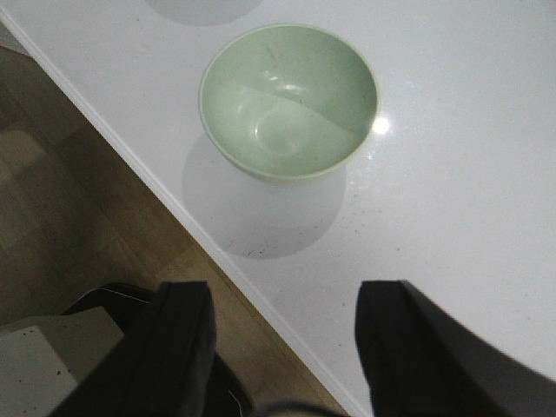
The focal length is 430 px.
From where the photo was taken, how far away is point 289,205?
351mm

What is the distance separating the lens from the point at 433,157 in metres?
0.369

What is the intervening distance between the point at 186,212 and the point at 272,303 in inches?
3.99

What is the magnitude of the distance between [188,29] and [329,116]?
16.8 centimetres

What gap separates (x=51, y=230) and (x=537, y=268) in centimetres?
107.2

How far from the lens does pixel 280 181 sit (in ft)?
0.986

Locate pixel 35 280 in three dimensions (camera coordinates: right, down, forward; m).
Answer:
(-0.580, 0.197, 1.043)

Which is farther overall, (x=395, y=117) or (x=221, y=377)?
(x=221, y=377)

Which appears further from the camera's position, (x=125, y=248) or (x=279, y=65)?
(x=125, y=248)

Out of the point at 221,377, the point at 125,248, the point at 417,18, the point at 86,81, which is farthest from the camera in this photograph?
the point at 125,248

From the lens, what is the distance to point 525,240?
0.345m

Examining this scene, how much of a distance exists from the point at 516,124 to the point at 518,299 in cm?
15.4

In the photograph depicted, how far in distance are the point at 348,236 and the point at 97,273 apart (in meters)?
0.876

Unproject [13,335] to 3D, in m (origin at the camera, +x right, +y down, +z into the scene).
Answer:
(-0.367, 0.193, 0.605)

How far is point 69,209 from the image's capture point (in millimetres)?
1106

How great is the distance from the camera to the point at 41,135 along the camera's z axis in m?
1.179

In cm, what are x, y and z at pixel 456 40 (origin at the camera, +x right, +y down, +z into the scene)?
(17.4, -15.2, 41.4)

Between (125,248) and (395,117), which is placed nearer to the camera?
(395,117)

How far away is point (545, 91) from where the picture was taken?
15.55 inches

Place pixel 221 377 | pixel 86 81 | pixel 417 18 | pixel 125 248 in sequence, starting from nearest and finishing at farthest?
pixel 86 81, pixel 417 18, pixel 221 377, pixel 125 248

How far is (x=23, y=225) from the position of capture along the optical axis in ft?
3.575

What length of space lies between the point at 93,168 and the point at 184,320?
115.5 cm

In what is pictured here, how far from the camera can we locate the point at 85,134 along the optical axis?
1.181 metres
